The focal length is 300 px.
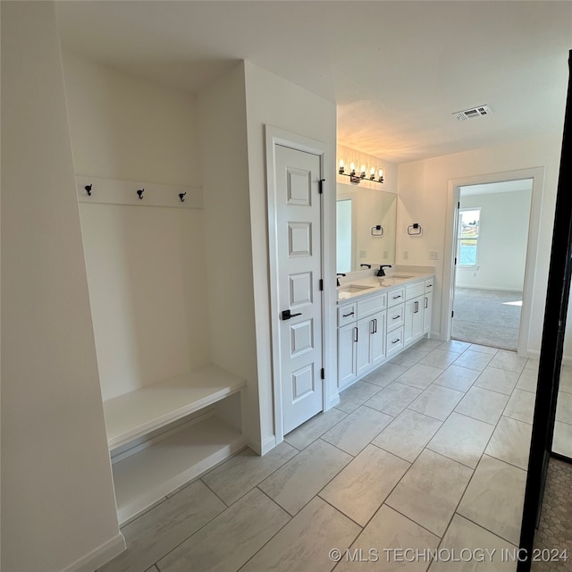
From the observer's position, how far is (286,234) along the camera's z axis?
2027 millimetres

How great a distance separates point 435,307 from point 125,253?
3867 mm

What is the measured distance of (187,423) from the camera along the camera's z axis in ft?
7.33

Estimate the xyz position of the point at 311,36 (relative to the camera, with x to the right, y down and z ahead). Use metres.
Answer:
(0.13, -1.27, 1.51)

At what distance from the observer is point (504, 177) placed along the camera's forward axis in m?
3.46

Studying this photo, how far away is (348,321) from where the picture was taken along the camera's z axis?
105 inches

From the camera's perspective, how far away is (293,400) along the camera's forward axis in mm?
2230

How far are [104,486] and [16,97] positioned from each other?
1.62 metres

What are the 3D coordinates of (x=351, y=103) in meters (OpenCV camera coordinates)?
(0.51, -1.41, 2.29)

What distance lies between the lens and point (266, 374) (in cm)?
200

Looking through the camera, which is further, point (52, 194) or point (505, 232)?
point (505, 232)

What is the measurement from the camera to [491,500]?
5.37 feet

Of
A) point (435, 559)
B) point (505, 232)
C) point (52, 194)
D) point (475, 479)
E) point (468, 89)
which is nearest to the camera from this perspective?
point (52, 194)

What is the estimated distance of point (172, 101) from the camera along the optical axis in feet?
6.57

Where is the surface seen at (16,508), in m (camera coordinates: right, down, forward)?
(-1.04, 0.86, 1.15)

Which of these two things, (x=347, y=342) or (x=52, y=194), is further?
(x=347, y=342)

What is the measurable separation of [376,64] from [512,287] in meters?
7.96

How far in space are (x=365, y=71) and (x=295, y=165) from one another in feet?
2.25

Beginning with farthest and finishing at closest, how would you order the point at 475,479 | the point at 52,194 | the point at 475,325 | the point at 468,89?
the point at 475,325 > the point at 468,89 > the point at 475,479 > the point at 52,194

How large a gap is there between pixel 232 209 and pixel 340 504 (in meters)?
1.83

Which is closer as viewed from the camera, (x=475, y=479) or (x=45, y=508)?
(x=45, y=508)

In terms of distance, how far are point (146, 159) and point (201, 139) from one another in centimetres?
41

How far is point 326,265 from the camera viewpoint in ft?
7.71
